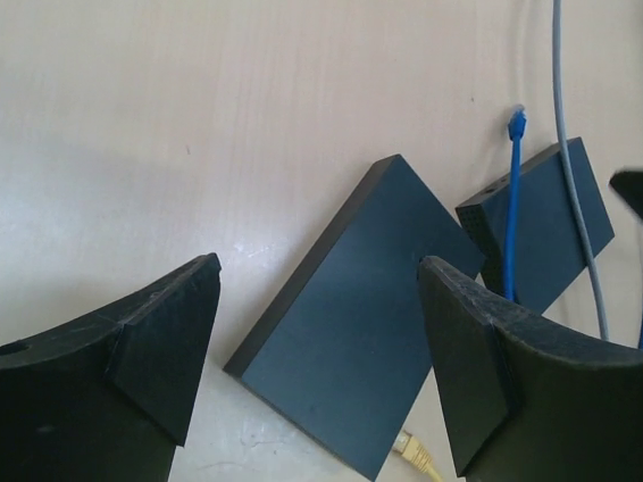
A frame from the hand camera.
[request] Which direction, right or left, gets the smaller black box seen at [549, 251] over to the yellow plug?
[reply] Left
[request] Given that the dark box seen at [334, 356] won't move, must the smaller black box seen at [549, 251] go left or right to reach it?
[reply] Left
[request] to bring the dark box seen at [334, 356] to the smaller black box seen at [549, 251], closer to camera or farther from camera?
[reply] Farther
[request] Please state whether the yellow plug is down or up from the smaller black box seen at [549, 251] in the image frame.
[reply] Down
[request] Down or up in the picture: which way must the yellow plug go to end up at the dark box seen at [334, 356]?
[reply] Up
